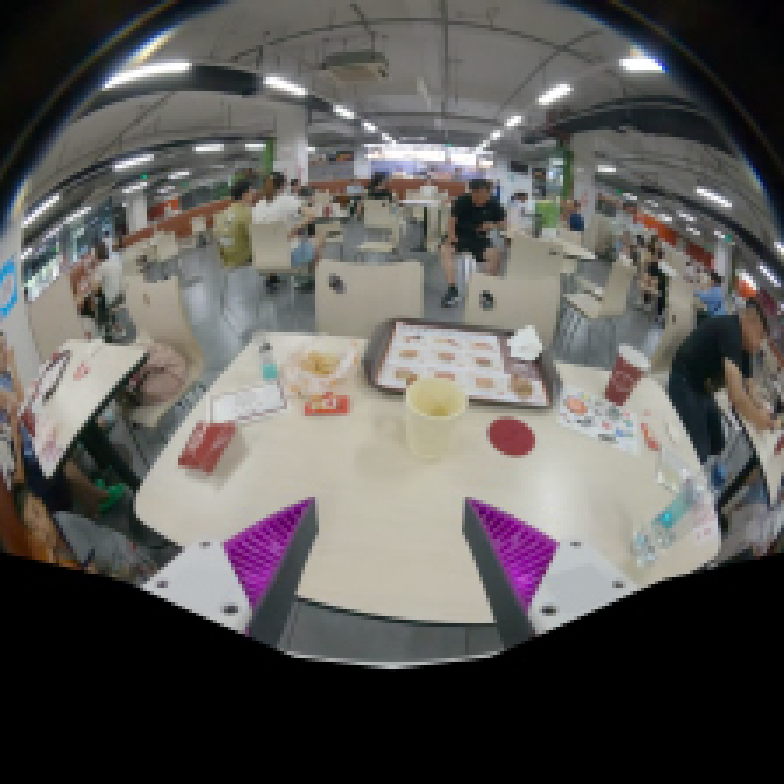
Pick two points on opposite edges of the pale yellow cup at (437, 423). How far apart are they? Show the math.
Physical span ≈ 12.0 cm
Opposite edges: (437, 379), (437, 456)
Span in the image = 456 - 379 = 77 px
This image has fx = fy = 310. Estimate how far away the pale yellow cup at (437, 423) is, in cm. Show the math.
Depth = focal length * physical span / span in the image = 310 * 12.0 / 77 = 48.3 cm
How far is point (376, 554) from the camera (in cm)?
35.8
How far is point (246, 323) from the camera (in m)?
2.47
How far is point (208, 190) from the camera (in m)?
5.13
